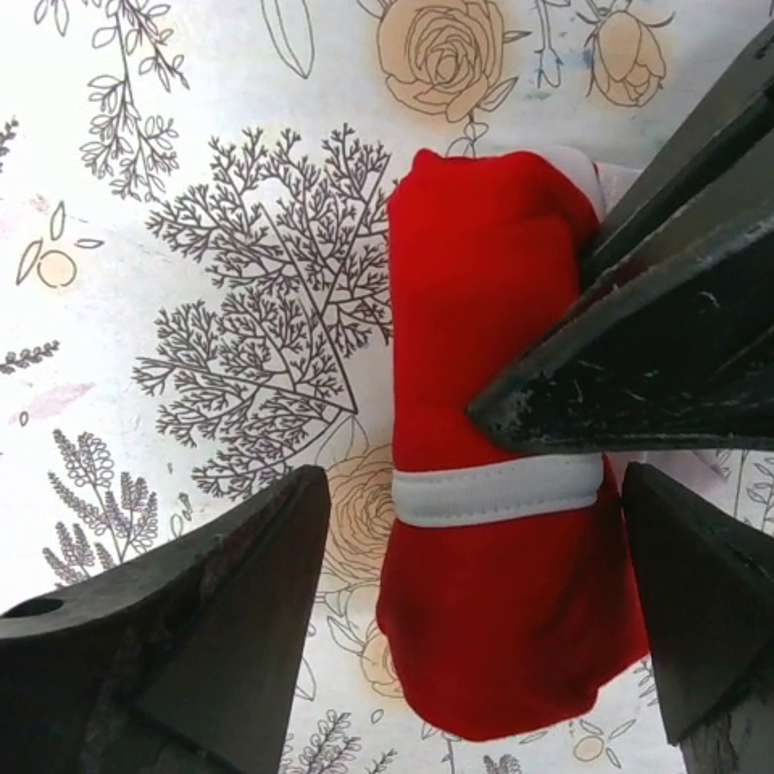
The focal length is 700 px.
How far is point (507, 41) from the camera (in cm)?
14.3
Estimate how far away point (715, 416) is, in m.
0.110
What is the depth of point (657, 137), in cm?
15.4
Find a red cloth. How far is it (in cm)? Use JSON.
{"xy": [507, 605], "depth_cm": 12.3}
